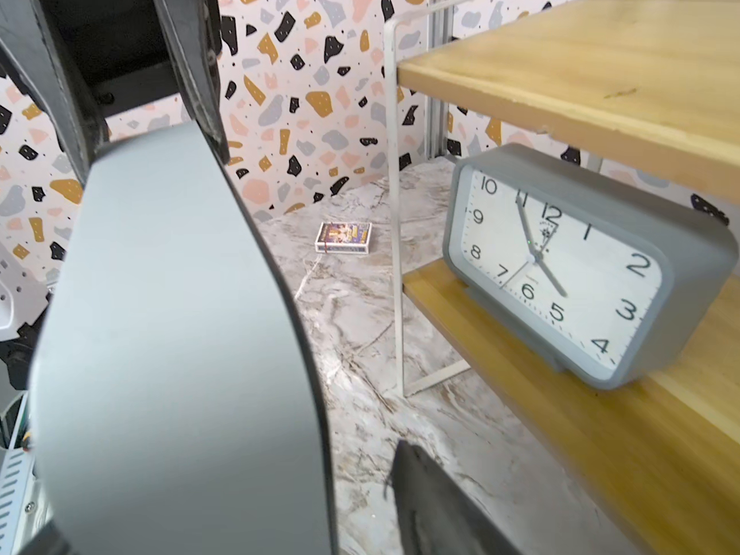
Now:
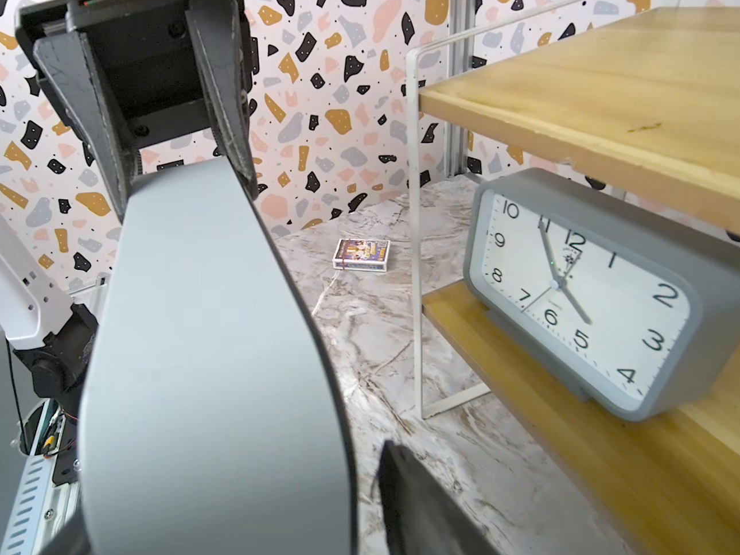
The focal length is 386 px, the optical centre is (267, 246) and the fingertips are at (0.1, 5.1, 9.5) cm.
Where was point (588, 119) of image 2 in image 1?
[565, 86]
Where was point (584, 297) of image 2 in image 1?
[560, 270]
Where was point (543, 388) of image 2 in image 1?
[520, 361]
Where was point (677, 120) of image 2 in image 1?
[652, 85]
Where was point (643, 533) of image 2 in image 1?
[616, 498]
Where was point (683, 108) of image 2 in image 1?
[658, 75]
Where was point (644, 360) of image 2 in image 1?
[617, 329]
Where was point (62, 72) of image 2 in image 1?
[11, 32]
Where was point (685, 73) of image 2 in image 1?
[659, 41]
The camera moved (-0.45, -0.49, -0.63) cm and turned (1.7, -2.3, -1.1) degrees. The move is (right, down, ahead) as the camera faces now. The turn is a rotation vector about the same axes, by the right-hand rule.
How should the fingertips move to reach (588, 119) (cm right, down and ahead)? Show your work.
Match in image 1: (565, 86)
Lens distortion: small, but non-square pixels can throw off triangulation
Depth by eye ≈ 17.3 cm
Right of the camera ≈ 14.5 cm
Down from the camera ≈ -5.3 cm
Offset = (right, down, depth) - fingertips = (14.5, -5.3, 17.3) - (0.1, 5.1, 9.5) = (14.4, -10.4, 7.8) cm
If I closed now, would that point be between the fingertips? no
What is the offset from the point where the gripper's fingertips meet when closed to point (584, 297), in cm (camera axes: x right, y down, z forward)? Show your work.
Match in image 1: (560, 270)
Lens distortion: small
Without the rotation = (560, 270) rotated by (-1.7, 2.3, 1.1) degrees = (585, 288)
Shift in y = 288 - 297 = -9 px, too small to triangulate
Depth by eye ≈ 24.6 cm
Right of the camera ≈ 20.3 cm
Down from the camera ≈ 3.0 cm
Offset = (right, down, depth) - fingertips = (20.3, 3.0, 24.6) - (0.1, 5.1, 9.5) = (20.2, -2.1, 15.1) cm
If I closed now, would that point be between the fingertips? no
